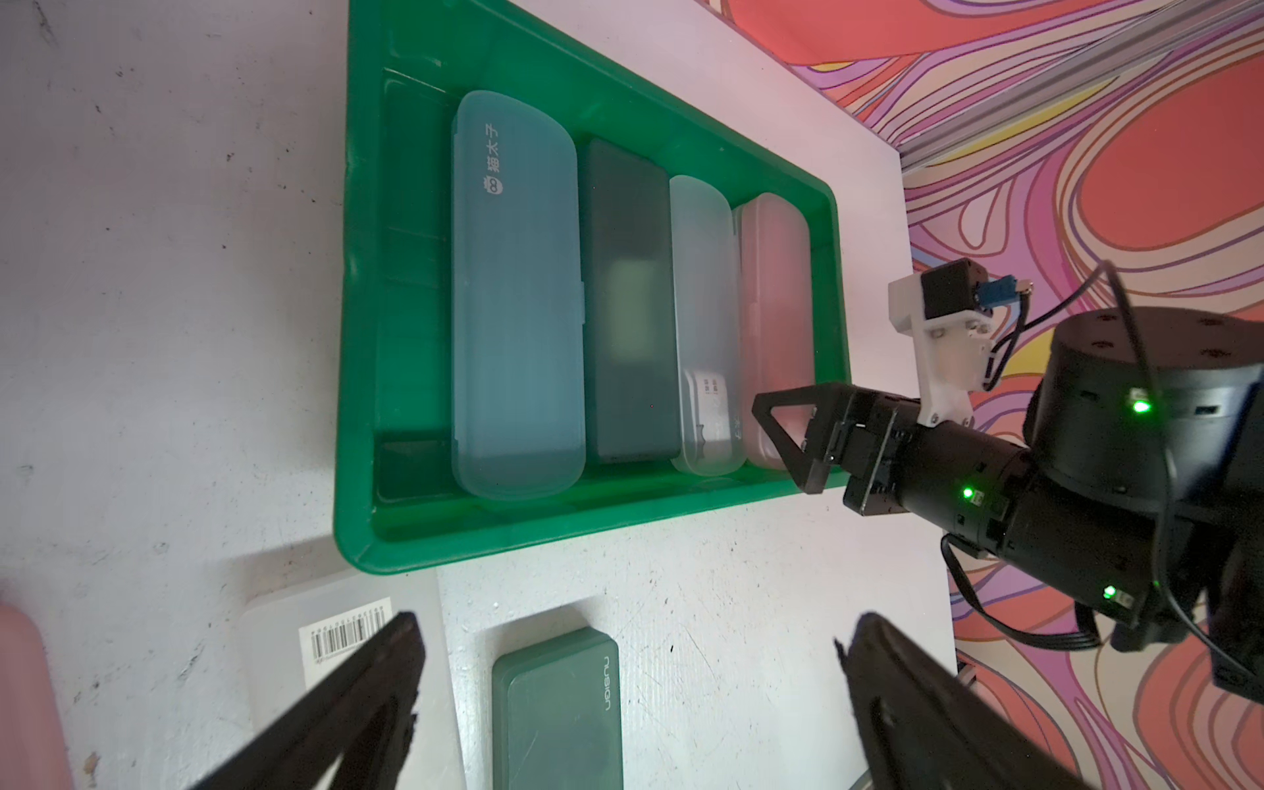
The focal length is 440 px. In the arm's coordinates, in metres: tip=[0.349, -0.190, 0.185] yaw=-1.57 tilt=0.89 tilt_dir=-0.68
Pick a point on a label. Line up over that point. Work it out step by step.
Label: pixel (331, 637)
Spot straight below the gripper: (471, 561)
Offset right in the image ~ -0.043 m
Offset up in the image ~ -0.028 m
Image right, in the arm's axes = (cos(yaw), sin(yaw)) = (cos(-1.57), sin(-1.57)) = (0.001, -1.000)
Image up, in the arm's axes = (-sin(yaw), cos(yaw)) = (1.000, 0.001)
Move = offset right * image right + offset up * image up = -0.043 * (0.001, -1.000) + (-0.028) * (1.000, 0.001) = (-0.028, 0.043) m
New position = tip + move = (0.349, -0.190) + (-0.028, 0.043) = (0.321, -0.147) m
Length of the move = sqrt((-0.028)**2 + 0.043**2) = 0.051 m
Lined up before moving (within 0.02 m)? 0.051 >= 0.02, so no
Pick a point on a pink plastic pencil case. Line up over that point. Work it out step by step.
Pink plastic pencil case: pixel (779, 363)
Spot straight below the gripper: (471, 561)
Offset right in the image ~ 0.241 m
Offset up in the image ~ 0.113 m
Image right, in the arm's axes = (cos(yaw), sin(yaw)) = (cos(-1.57), sin(-1.57)) = (0.001, -1.000)
Image up, in the arm's axes = (-sin(yaw), cos(yaw)) = (1.000, 0.001)
Move = offset right * image right + offset up * image up = 0.241 * (0.001, -1.000) + 0.113 * (1.000, 0.001) = (0.113, -0.241) m
New position = tip + move = (0.349, -0.190) + (0.113, -0.241) = (0.462, -0.431) m
Length of the move = sqrt(0.113**2 + (-0.241)**2) = 0.266 m
Lined up before moving (within 0.02 m)? 0.266 >= 0.02, so no
